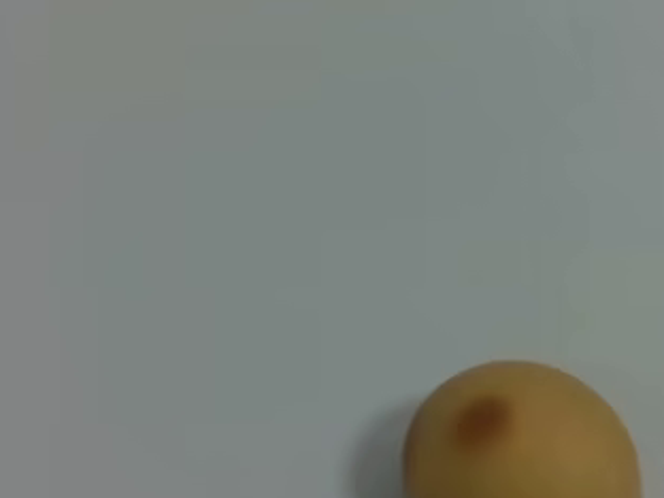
- distance from the spot at pixel column 556, row 473 to the spot at pixel column 292, row 430 (inches): 4.2
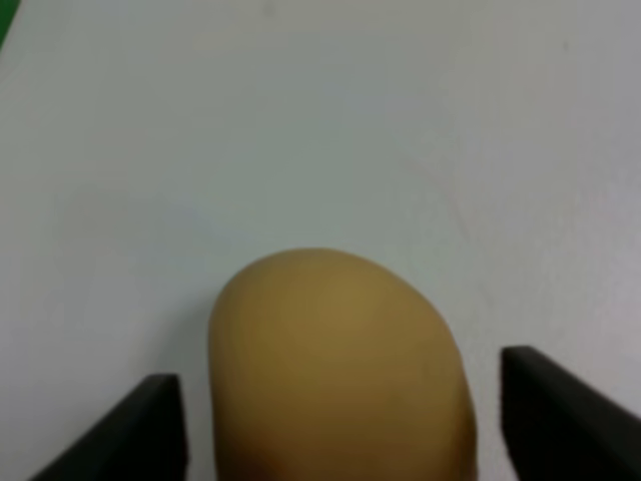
- distance from the spot at pixel column 199, row 93 to the spot at pixel column 193, row 323 (inches): 3.0
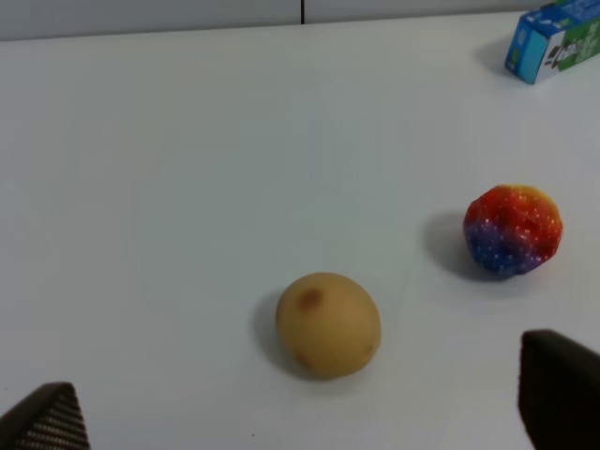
- distance from the spot at pixel column 386, row 337 to the spot at pixel column 83, row 364 (inches): 8.6
